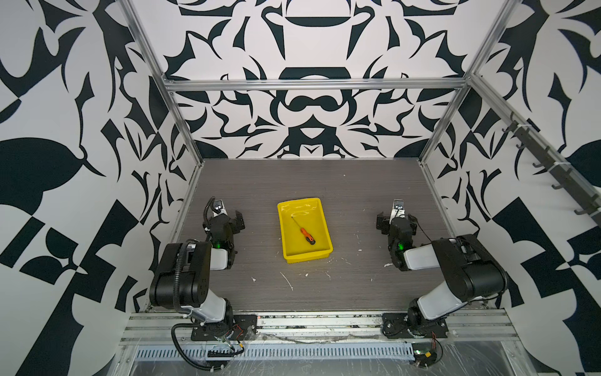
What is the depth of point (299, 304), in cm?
80.4
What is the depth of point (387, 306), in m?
0.806
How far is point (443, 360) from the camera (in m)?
0.699
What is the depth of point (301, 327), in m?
0.764
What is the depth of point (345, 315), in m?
0.783
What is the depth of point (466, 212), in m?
0.961
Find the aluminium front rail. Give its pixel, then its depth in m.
(493, 326), 0.765 m
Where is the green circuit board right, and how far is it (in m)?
(424, 355), 0.713 m
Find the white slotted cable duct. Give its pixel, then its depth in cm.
(382, 351), 71.6 cm
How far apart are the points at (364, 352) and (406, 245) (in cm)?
34.4
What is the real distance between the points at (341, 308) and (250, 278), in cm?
33.2
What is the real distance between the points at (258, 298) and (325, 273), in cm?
25.0
